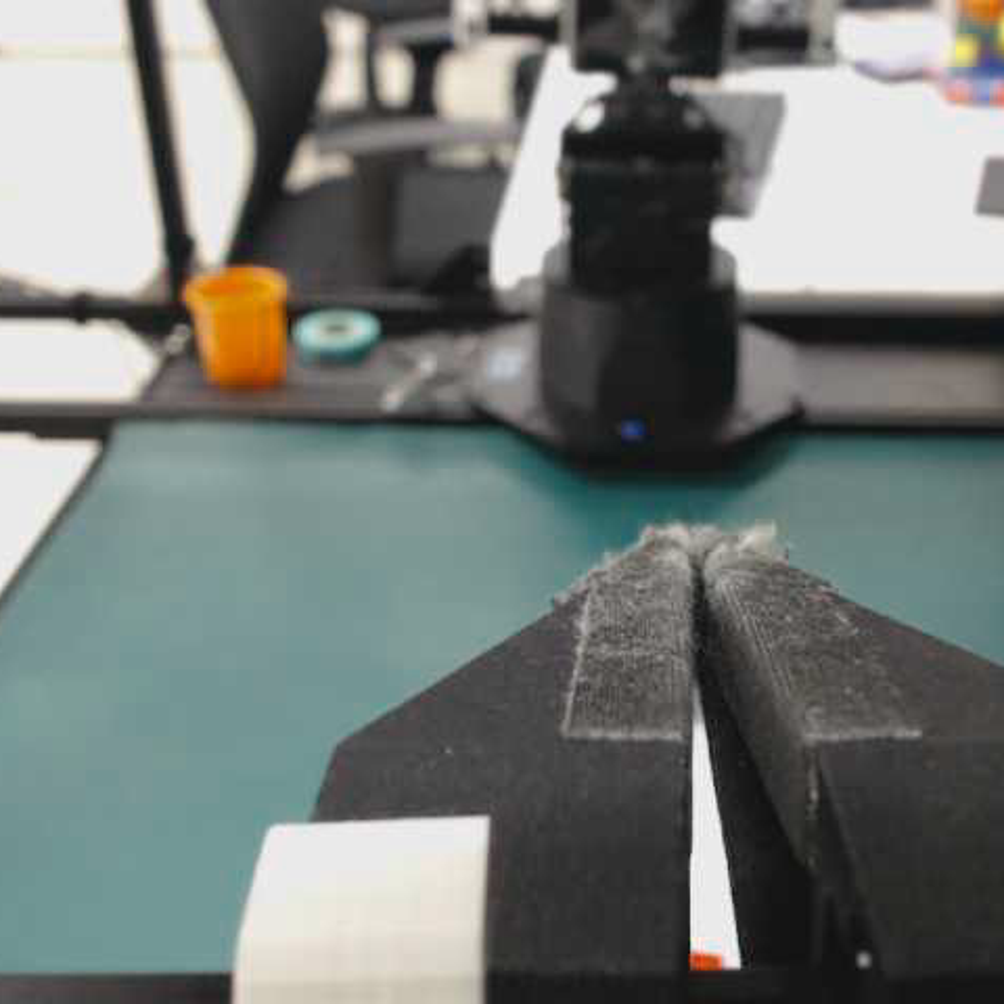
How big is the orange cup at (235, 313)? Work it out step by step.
Actual size ≈ 7.5 cm
Endpoints: (235, 266), (235, 388)
Apparent size = 388 − 266 = 122 px
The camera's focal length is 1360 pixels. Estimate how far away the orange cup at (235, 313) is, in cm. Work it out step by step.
Distance = focal length × actual size ÷ apparent size = 1360 × 7.5 ÷ 122 = 83.6 cm
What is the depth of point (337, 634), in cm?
62.1
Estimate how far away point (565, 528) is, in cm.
70.4
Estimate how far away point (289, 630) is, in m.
0.622
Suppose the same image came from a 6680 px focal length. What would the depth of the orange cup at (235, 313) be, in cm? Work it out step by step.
Distance = focal length × actual size ÷ apparent size = 6680 × 7.5 ÷ 122 = 410.7 cm
